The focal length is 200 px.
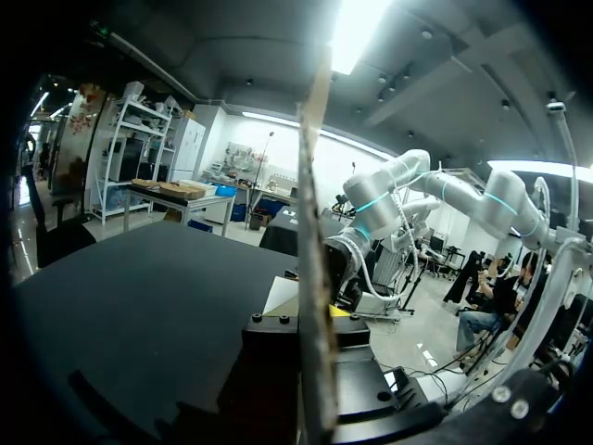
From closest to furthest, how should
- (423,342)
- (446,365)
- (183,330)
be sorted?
(183,330)
(446,365)
(423,342)

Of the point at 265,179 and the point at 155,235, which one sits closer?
the point at 155,235

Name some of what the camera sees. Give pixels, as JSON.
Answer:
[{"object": "panel", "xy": [315, 232]}]

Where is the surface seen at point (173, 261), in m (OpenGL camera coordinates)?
(-0.346, -0.086, -0.425)

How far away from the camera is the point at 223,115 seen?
3.858 m

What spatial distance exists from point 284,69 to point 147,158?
118.06 inches

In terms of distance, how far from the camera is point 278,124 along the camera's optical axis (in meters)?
4.344

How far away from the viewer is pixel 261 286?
470 mm

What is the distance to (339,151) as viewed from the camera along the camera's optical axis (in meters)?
4.559

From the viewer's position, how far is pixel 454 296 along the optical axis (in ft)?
7.049

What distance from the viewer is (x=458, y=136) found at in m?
2.872

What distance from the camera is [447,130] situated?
2892 millimetres

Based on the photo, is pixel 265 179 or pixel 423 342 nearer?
pixel 423 342

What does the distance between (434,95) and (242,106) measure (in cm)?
392.9

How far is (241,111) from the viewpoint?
3.838 meters

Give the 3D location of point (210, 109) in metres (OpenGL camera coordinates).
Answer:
(-2.139, 2.712, -3.435)

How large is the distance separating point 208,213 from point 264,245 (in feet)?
9.598

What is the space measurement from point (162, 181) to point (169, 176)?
0.162m
